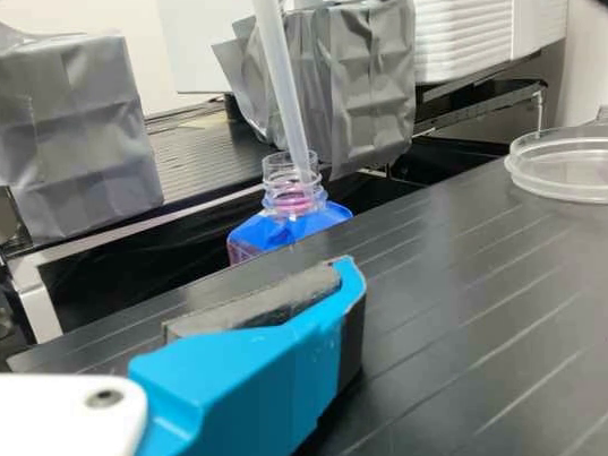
Measured from the camera, the open bottle @ <289, 215> is thirty centimetres away.
In camera coordinates, the spot at pixel <270, 178> has a depth of thirty-one centimetres.
Of the spot at pixel <332, 413> and the spot at pixel <448, 334>, nearest the camera position is the spot at pixel <332, 413>.
The depth at the spot at pixel <254, 147> is forty-nine centimetres.
Looking at the spot at pixel <461, 40> and the spot at pixel <407, 280>, the one further back is the spot at pixel <461, 40>.
The distance between the camera and the spot at pixel <433, 82> comes out to forty-three centimetres.
